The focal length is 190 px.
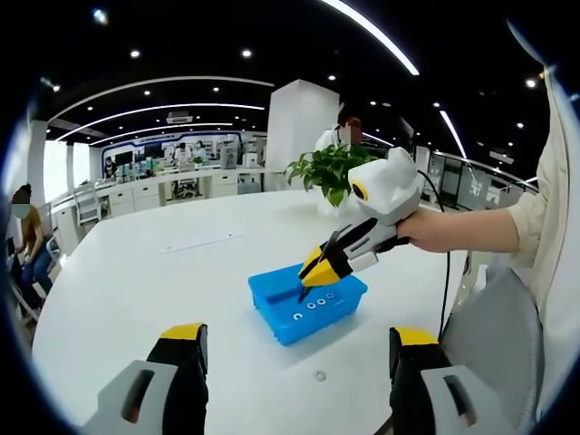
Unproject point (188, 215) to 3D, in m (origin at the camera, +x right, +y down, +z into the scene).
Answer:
(-0.482, -0.088, 0.723)

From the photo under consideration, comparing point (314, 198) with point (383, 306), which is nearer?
point (383, 306)

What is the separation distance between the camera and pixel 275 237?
0.582 m

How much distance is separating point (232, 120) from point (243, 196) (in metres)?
5.252

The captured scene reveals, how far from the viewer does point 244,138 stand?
16.926ft

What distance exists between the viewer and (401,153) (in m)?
0.169

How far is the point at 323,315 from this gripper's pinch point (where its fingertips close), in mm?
154

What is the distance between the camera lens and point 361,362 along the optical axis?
0.216 m

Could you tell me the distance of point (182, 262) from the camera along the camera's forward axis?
0.404m

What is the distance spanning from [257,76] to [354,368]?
409.7cm

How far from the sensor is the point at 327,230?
66.2 centimetres

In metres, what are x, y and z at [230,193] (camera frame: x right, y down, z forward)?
(-1.037, -0.627, 2.662)

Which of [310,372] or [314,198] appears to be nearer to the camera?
[310,372]

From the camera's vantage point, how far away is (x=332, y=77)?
2.491 meters

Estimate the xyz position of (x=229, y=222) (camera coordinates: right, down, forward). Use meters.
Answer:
(-0.260, -0.048, 0.670)

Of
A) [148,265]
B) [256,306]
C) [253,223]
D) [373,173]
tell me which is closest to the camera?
[373,173]

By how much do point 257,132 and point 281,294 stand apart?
6.196 m

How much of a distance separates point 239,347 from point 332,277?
165 mm

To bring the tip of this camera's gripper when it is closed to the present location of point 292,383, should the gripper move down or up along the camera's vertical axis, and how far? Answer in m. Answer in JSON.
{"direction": "down", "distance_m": 0.125}

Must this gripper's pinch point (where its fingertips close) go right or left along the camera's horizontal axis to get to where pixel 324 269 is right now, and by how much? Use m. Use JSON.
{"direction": "right", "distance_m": 0.026}

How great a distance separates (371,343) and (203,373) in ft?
0.841

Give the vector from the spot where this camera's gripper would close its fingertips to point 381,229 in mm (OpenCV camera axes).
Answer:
(91, -65, 91)

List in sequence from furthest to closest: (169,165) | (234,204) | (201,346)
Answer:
(169,165) > (234,204) > (201,346)

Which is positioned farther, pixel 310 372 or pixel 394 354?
pixel 310 372

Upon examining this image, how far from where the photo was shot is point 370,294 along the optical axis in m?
0.357

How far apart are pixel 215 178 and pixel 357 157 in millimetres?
2342

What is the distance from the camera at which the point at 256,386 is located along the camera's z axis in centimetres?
17.4
